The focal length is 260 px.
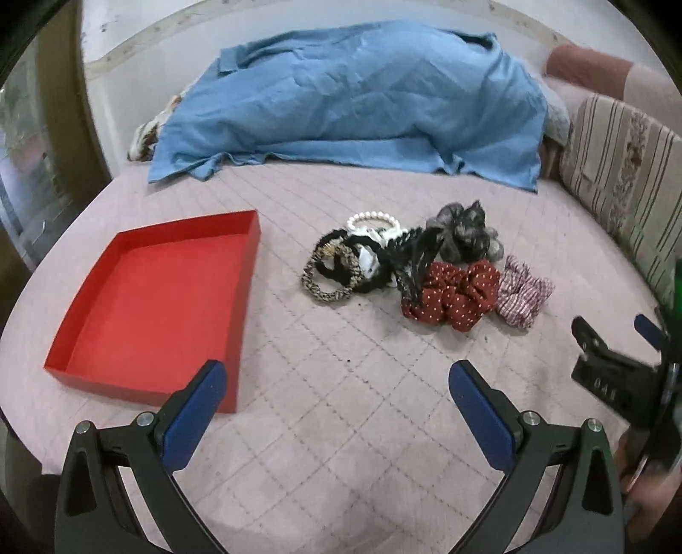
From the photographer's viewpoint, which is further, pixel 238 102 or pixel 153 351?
pixel 238 102

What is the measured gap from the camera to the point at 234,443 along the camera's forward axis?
0.156 metres

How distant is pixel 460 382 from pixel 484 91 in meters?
0.624

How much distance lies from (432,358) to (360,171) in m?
0.385

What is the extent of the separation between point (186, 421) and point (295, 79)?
0.651 metres

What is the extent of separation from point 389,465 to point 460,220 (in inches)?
10.53

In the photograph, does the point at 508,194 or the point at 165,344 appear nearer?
the point at 165,344

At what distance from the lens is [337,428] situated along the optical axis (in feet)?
0.556

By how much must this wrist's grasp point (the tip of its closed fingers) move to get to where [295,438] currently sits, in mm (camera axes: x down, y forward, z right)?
(74, 32, -31)

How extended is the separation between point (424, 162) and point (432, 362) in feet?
1.468

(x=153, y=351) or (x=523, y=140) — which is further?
(x=523, y=140)

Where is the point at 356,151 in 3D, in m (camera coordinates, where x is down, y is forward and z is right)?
(-0.282, 0.497, 0.039)

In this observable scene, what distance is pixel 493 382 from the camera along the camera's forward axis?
188 mm

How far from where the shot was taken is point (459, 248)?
27.5 cm

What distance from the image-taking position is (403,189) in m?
0.417

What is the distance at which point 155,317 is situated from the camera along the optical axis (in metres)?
0.227

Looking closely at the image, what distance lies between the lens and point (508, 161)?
1.557ft

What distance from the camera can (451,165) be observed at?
48.8 centimetres

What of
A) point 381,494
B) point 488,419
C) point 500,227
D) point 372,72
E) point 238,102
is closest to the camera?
point 488,419

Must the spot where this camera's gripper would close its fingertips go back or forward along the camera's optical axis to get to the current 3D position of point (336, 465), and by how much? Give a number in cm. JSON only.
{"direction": "forward", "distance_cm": 1.9}

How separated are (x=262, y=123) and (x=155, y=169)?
27.6cm

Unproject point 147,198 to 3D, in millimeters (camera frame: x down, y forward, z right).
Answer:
(-189, 432, -414)

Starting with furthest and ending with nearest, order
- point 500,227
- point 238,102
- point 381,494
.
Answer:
point 238,102, point 500,227, point 381,494

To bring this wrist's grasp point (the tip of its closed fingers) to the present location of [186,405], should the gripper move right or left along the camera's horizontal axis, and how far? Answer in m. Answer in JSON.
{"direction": "left", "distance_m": 0.052}

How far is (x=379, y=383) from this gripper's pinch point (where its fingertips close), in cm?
8.4

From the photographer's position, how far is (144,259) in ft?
0.948

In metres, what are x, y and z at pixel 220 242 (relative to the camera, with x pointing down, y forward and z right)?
(-0.056, 0.311, -0.153)
